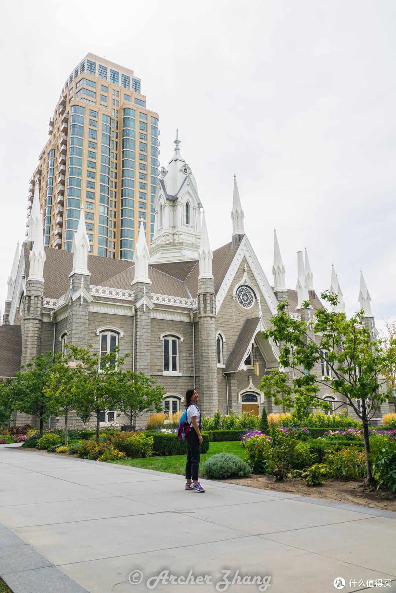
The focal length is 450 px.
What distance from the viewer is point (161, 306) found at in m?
31.1

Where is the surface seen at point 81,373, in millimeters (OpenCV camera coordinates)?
(-4919, 3256, 19141)

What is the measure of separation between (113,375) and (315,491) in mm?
11927

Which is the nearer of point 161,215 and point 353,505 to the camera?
point 353,505

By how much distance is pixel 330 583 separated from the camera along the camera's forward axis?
3936mm

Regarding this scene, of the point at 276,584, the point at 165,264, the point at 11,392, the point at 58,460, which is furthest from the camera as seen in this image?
the point at 165,264

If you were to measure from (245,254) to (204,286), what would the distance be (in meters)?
6.29

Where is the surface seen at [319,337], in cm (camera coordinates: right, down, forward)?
(1109, 372, 4109)

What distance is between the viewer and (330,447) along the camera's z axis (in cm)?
1201

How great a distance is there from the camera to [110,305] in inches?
1142

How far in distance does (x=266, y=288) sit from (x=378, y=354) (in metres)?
26.1

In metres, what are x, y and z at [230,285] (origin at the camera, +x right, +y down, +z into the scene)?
(2.49, -0.82, 34.28)

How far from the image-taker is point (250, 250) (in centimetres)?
3634

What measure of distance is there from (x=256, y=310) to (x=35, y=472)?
82.7 ft

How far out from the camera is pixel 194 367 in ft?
103

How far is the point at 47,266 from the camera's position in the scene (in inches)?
1350

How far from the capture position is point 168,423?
24.6 m

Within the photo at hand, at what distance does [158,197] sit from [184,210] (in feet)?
10.7

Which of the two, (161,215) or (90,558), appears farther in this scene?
(161,215)

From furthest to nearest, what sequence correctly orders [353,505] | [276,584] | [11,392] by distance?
[11,392] → [353,505] → [276,584]

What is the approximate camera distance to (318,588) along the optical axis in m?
3.84

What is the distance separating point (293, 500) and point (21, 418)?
82.3 ft

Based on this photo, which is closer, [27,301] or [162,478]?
[162,478]
